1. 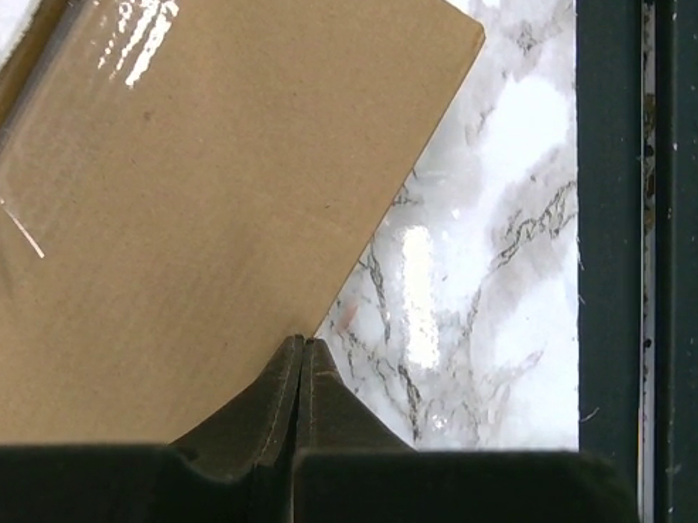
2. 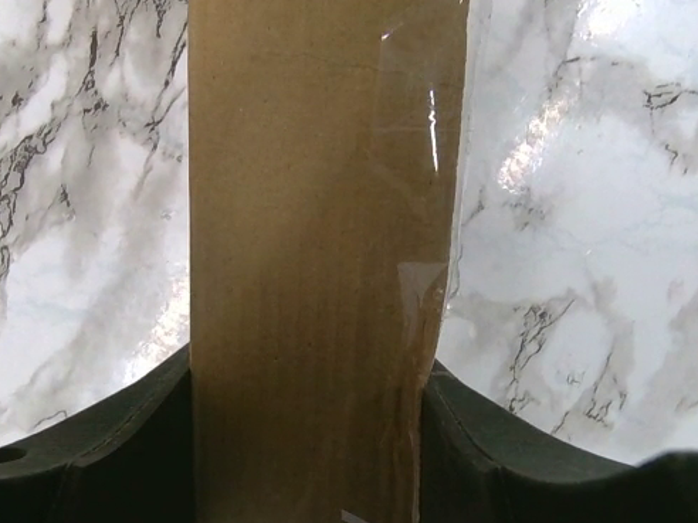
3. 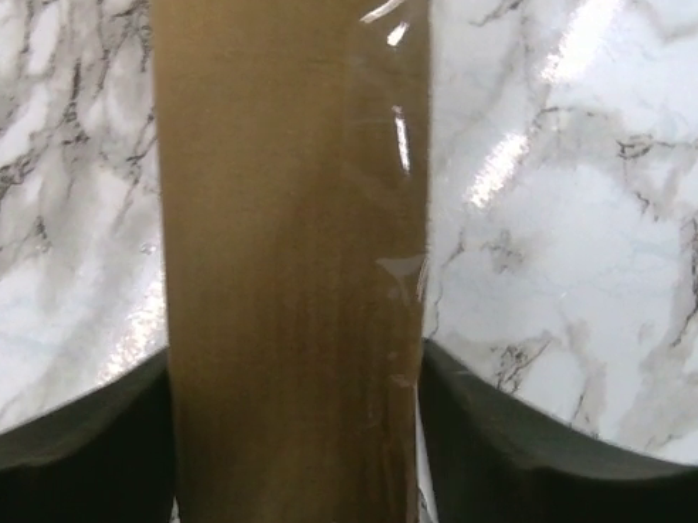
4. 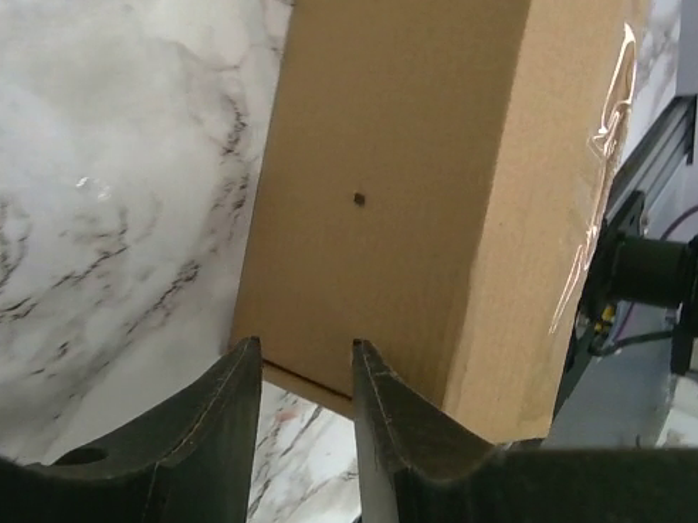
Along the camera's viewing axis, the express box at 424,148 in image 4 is 15 cm out.
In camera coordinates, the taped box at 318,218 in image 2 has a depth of 11 cm.
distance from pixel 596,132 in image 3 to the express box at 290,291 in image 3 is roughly 15 cm
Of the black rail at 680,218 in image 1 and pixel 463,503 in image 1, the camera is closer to pixel 463,503 in image 1.
